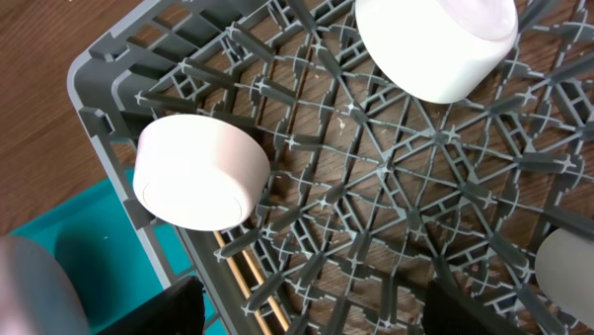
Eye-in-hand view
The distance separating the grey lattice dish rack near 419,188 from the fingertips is 9.4 inches.
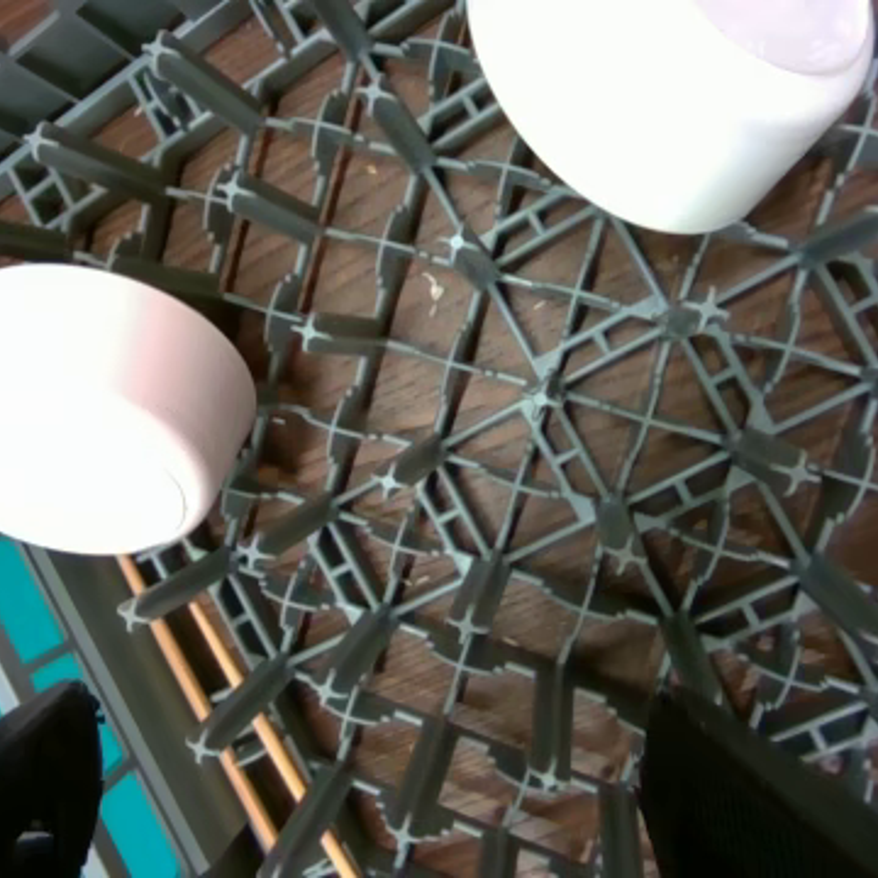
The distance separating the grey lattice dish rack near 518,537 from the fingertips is 9.3 inches.
